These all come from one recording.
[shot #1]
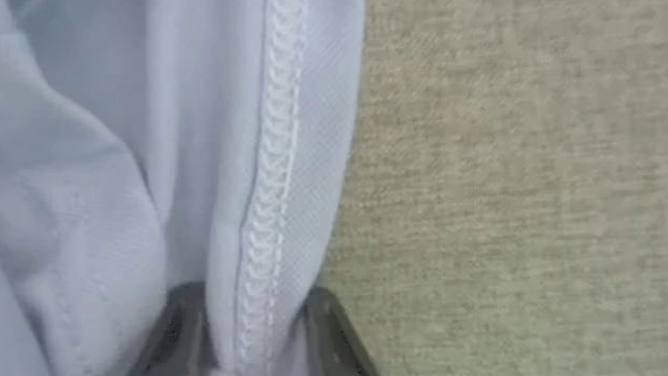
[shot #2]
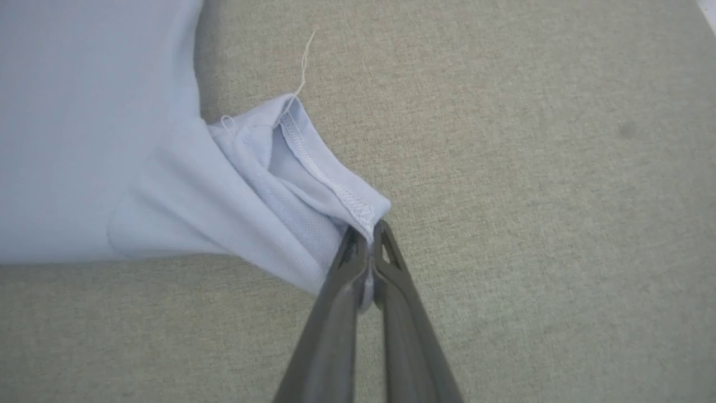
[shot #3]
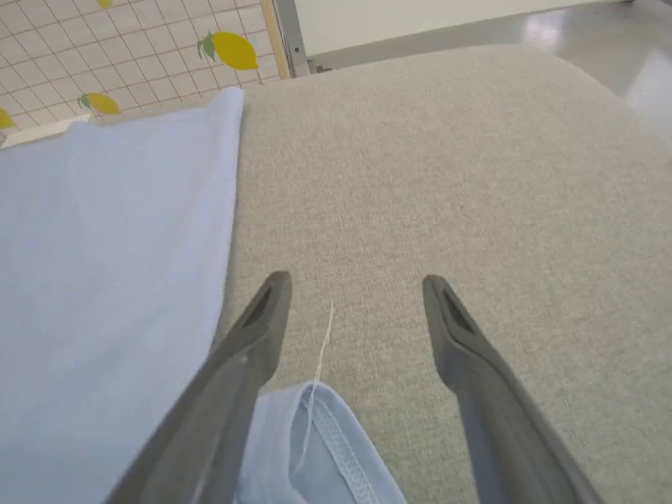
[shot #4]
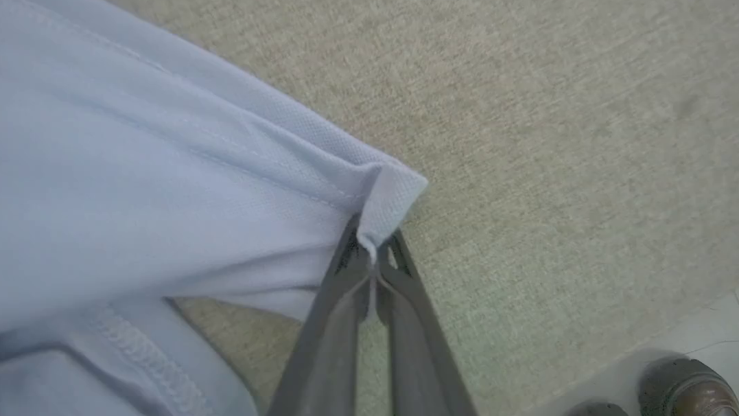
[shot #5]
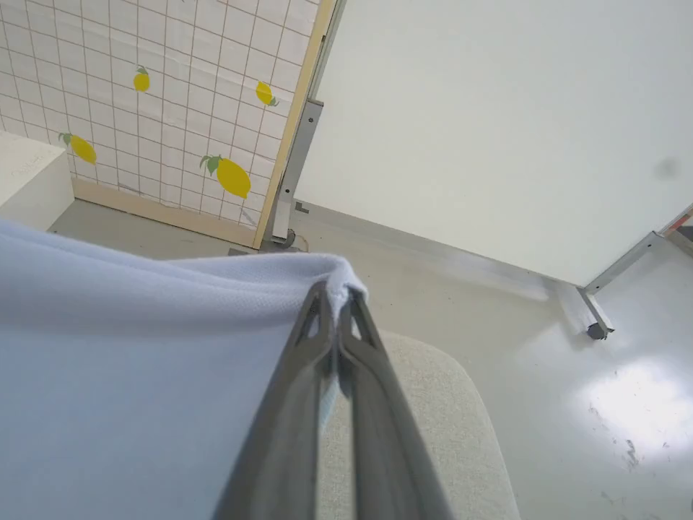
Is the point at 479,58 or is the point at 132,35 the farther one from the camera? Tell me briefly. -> That would be the point at 479,58.
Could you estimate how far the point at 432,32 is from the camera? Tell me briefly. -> It's 31 inches away.
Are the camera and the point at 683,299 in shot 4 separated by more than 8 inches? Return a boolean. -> false
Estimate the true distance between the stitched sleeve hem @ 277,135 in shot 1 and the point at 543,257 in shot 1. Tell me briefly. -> About 2 inches apart.
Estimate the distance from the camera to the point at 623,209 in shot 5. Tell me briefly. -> Around 45 inches.
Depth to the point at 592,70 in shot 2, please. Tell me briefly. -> I'd say 7 inches.
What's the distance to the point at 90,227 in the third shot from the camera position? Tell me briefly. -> Roughly 10 inches.
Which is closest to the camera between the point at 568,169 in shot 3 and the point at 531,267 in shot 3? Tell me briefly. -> the point at 531,267 in shot 3
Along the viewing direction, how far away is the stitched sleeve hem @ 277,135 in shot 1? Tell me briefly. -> Estimated at 4 inches.
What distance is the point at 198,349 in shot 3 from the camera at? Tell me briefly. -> Estimated at 7 inches.
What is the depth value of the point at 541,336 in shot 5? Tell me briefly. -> Depth: 49 inches.
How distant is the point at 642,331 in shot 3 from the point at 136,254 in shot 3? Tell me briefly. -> Approximately 12 inches.
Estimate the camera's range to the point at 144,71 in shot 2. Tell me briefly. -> Estimated at 6 inches.
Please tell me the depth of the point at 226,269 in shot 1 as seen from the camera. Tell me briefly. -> 4 inches from the camera.
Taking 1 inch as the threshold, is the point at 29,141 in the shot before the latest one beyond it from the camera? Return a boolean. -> true
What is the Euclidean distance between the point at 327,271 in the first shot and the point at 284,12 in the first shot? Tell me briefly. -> I get 2 inches.
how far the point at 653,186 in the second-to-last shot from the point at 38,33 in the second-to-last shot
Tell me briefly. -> Somewhere around 8 inches.
